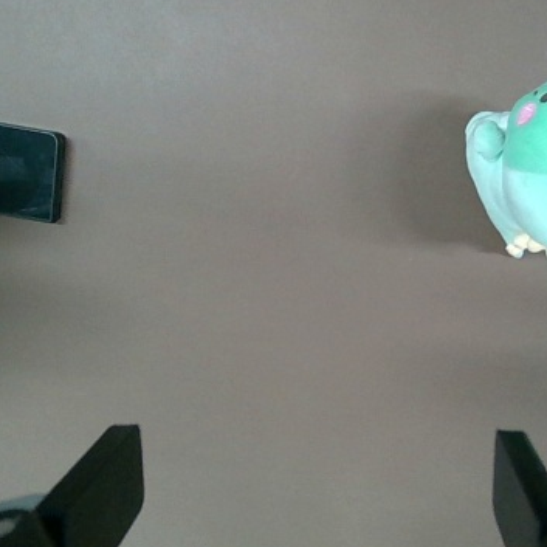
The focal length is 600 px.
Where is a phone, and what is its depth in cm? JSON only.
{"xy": [20, 168], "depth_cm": 54.8}
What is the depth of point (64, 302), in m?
0.578
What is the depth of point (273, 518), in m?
0.604
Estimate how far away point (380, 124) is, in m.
0.549
